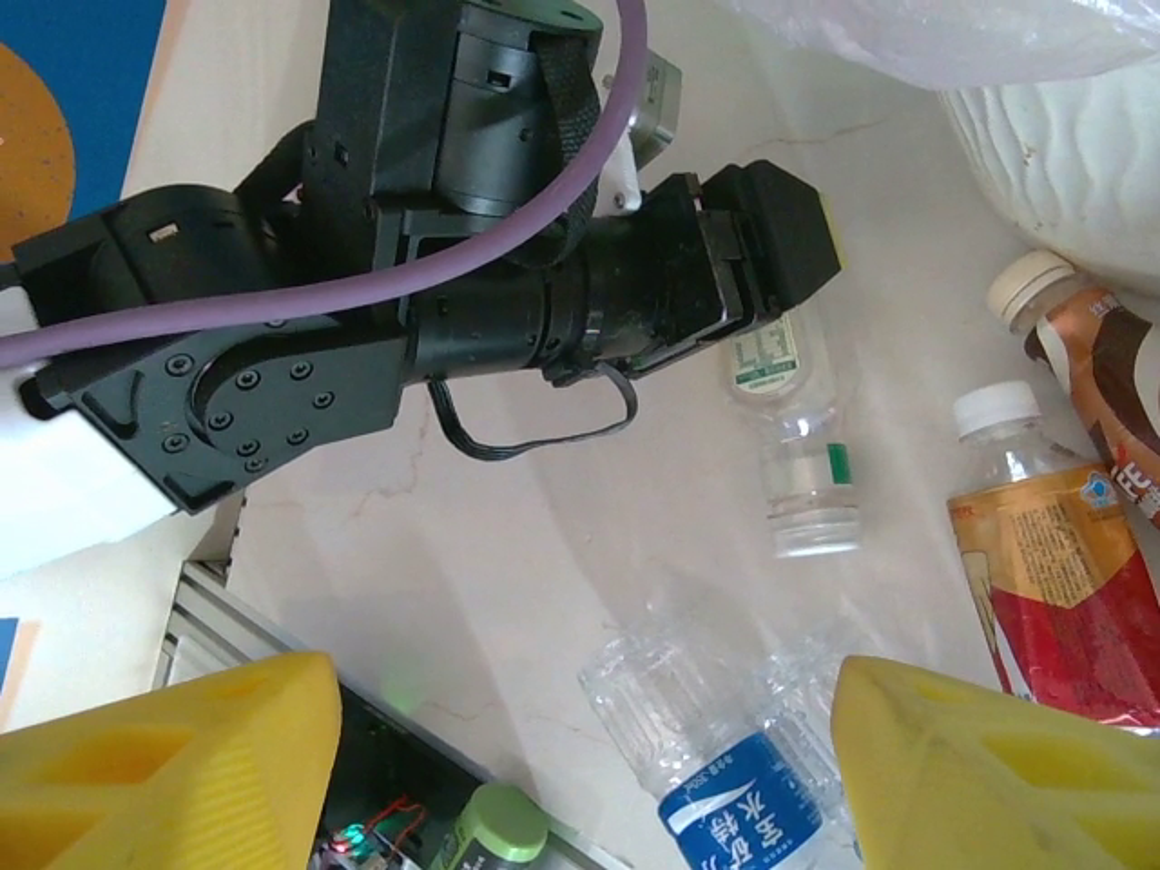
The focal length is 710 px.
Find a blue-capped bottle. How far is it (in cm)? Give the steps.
Pixel: (747, 792)
Edge pixels: (654, 795), (781, 718)
Apparent size = √((781 − 654)² + (795 − 718)²) = 149 px
Real size ≈ 6.8 cm
Distance = focal length × real size ÷ apparent size = 710 × 6.8 ÷ 149 = 32.4 cm
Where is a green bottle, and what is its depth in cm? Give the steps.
Pixel: (501, 829)
Edge pixels: (454, 826), (548, 826)
Apparent size = 548 − 454 = 94 px
Real size ≈ 5.5 cm
Distance = focal length × real size ÷ apparent size = 710 × 5.5 ÷ 94 = 41.5 cm
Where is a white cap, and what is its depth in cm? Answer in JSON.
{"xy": [1001, 403], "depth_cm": 28.2}
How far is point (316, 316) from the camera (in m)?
0.185
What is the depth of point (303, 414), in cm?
19.5
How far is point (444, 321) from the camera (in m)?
0.220
